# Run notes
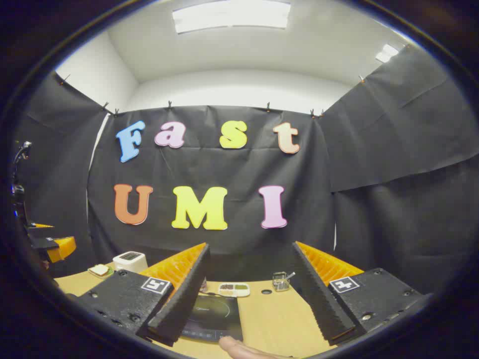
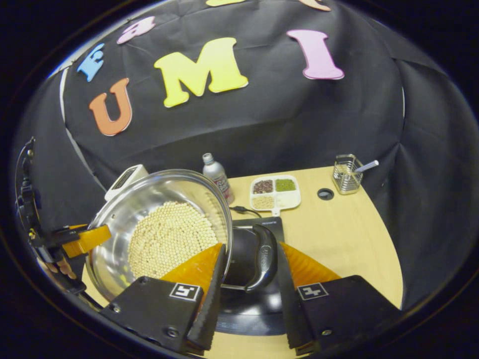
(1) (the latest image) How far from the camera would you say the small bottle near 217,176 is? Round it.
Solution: 46 cm or so.
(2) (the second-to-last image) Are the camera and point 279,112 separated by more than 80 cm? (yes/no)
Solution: yes
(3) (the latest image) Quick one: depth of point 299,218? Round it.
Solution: 40 cm or so.
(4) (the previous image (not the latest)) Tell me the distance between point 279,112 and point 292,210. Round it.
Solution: My estimate is 94 cm.
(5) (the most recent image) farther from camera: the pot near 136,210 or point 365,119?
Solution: Point 365,119 is farther.
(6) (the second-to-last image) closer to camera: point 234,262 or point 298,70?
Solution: Point 234,262 is the nearer one.
